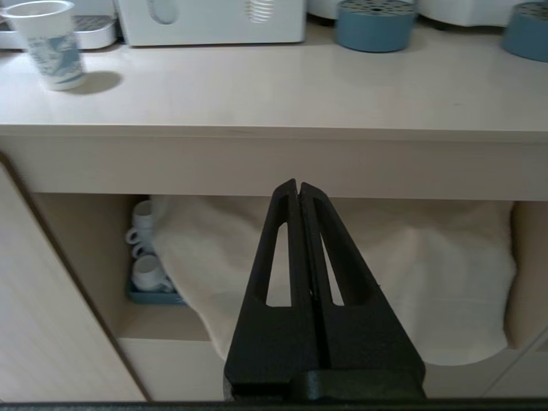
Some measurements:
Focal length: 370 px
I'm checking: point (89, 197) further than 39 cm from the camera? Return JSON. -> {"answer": true}
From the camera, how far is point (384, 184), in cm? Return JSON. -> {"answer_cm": 44.7}
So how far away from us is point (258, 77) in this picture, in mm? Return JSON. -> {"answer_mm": 493}
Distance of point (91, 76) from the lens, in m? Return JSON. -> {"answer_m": 0.500}
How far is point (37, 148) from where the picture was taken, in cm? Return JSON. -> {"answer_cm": 43.0}
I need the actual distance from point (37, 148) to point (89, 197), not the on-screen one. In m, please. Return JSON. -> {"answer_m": 0.213}
